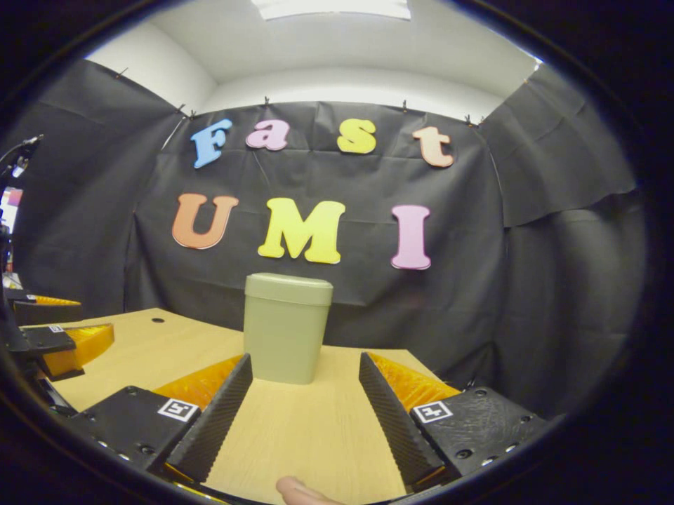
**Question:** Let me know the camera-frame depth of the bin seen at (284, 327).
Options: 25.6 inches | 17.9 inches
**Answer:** 17.9 inches

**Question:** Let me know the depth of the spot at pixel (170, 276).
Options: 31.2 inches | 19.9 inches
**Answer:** 31.2 inches

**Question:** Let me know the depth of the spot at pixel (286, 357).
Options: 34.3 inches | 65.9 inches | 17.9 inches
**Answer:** 17.9 inches

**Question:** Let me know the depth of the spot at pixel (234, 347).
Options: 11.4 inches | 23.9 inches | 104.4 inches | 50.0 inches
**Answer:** 23.9 inches

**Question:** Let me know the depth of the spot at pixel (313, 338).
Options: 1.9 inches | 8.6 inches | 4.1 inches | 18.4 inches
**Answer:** 18.4 inches

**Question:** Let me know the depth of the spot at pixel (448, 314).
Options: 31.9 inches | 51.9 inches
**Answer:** 31.9 inches

